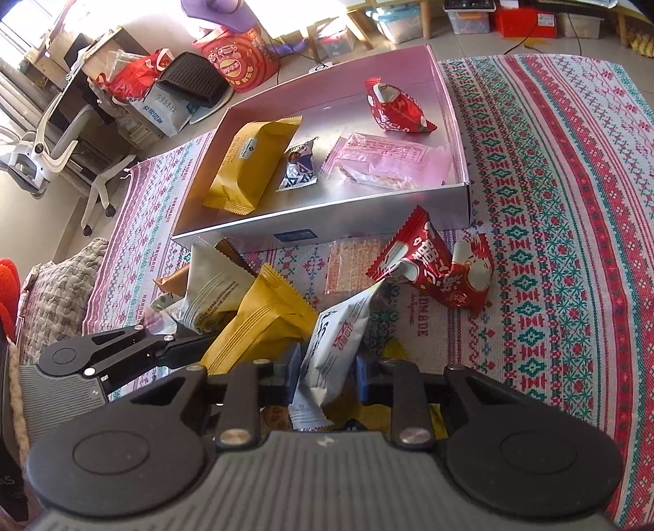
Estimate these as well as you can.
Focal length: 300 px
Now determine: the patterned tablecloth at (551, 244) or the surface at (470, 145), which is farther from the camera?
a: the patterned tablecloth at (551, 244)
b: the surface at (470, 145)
b
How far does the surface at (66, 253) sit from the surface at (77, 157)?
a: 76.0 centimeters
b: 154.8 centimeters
a
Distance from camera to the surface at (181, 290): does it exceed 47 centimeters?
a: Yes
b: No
b
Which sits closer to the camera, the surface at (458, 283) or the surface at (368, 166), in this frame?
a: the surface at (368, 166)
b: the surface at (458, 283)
b
